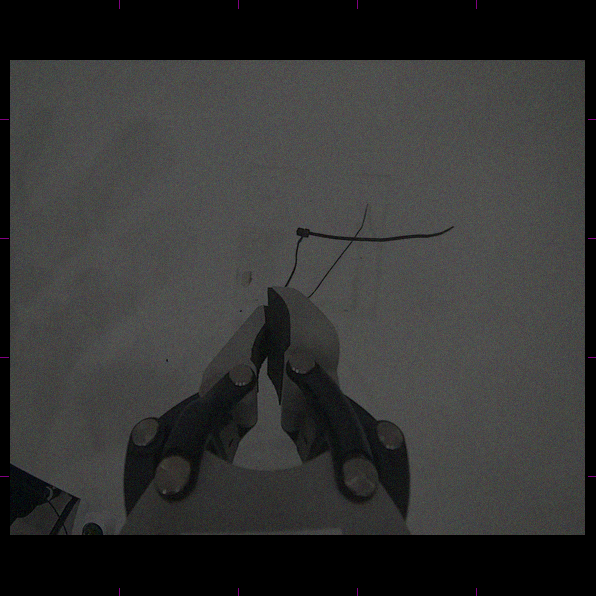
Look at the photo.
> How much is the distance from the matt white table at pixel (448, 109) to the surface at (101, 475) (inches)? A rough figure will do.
17
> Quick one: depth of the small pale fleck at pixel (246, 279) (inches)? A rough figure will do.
8
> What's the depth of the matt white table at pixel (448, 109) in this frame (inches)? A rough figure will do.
8
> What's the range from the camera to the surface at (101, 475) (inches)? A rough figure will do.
8
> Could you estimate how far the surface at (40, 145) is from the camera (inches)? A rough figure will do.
8
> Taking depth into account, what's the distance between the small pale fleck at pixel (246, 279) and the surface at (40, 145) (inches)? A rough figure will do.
10
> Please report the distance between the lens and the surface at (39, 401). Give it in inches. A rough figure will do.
8
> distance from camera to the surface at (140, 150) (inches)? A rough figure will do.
8
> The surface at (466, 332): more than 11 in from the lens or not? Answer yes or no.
no
